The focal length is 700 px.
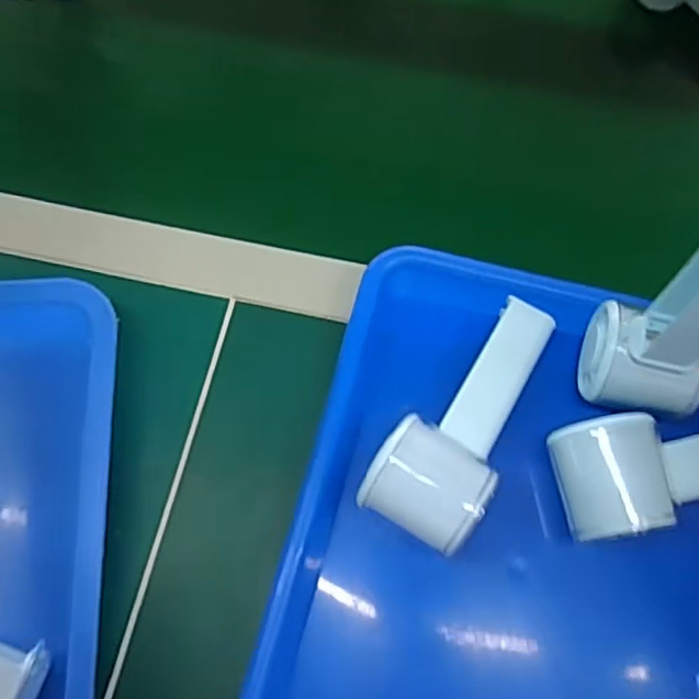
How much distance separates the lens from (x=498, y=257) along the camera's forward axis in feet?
2.864

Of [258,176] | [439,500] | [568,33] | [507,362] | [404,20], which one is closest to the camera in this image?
[439,500]

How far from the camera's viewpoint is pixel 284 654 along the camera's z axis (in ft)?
1.196

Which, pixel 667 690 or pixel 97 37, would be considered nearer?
pixel 667 690

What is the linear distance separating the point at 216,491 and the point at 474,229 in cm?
55.6

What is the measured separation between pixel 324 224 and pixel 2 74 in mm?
402

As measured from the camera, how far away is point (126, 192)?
916 millimetres

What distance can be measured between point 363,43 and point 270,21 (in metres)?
0.120

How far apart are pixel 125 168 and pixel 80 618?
676 mm

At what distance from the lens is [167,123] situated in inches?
35.69

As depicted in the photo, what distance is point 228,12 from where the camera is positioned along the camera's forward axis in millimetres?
867

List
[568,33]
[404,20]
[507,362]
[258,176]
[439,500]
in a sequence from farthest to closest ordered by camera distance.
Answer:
[258,176]
[404,20]
[568,33]
[507,362]
[439,500]

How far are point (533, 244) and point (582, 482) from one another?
50.4 cm

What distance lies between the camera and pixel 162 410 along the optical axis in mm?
429

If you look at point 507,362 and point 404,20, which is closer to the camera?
point 507,362

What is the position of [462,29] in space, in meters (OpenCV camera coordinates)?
(0.135, -0.380, 0.828)

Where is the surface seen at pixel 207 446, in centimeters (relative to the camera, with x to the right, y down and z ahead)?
(-8.4, 5.8, 42.0)

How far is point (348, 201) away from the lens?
92.4 cm

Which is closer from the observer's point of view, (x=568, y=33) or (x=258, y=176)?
(x=568, y=33)

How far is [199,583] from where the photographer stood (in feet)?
1.308

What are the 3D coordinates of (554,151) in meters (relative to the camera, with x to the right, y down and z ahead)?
(0.231, -0.221, 0.777)

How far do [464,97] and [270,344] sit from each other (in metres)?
0.535

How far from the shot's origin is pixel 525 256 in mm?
836
